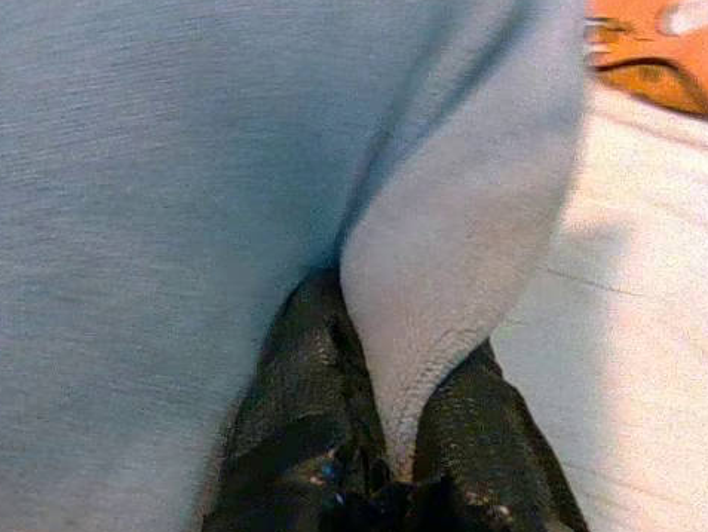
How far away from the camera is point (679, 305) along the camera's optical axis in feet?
1.034

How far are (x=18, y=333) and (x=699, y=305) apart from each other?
0.326m

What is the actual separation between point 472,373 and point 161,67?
0.164 feet

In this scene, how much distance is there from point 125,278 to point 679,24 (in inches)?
24.20

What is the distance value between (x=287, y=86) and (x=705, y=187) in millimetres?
385

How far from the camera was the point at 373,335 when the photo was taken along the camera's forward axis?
0.073 m

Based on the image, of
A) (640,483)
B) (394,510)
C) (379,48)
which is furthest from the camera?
(640,483)

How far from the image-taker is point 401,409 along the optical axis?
66mm

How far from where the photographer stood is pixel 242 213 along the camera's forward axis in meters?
0.079

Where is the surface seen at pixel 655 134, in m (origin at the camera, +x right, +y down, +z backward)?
(0.214, -0.094, -0.439)

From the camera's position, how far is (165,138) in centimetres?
7.0

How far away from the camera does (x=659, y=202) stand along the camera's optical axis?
1.251 feet

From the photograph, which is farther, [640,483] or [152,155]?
[640,483]

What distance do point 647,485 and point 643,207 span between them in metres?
0.192

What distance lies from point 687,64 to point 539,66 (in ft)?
1.532

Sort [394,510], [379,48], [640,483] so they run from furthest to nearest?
[640,483]
[379,48]
[394,510]

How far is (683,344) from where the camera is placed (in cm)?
29.6

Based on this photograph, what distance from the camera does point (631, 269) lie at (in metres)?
0.340

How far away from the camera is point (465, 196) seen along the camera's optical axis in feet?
0.256

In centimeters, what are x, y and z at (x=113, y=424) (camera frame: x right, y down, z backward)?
(-2.9, 1.9, -7.0)

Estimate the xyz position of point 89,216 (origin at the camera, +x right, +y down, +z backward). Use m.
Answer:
(-0.030, -0.006, -0.067)

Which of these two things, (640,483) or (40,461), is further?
(640,483)
